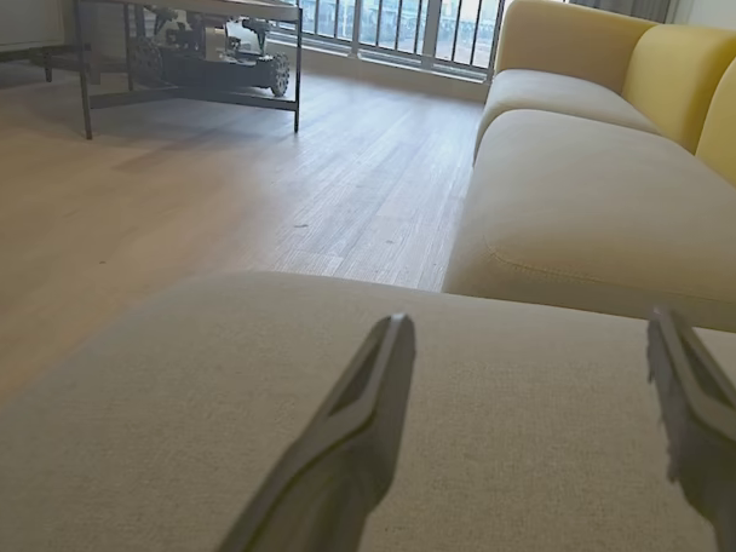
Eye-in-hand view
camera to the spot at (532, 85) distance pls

Looking through the camera, the spot at (532, 85) is about 2.09 m away.

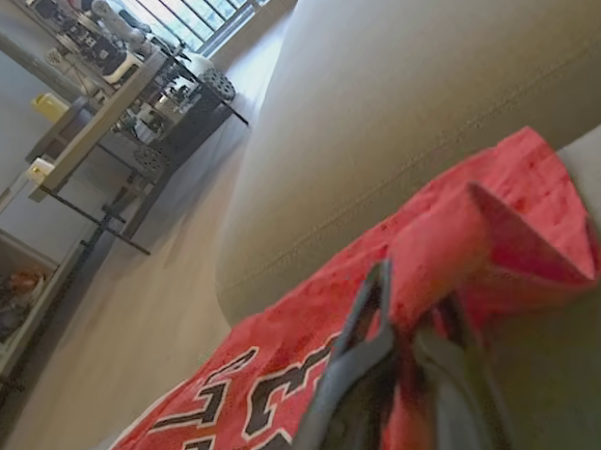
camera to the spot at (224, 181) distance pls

Looking through the camera, the spot at (224, 181) is about 2.10 m away.

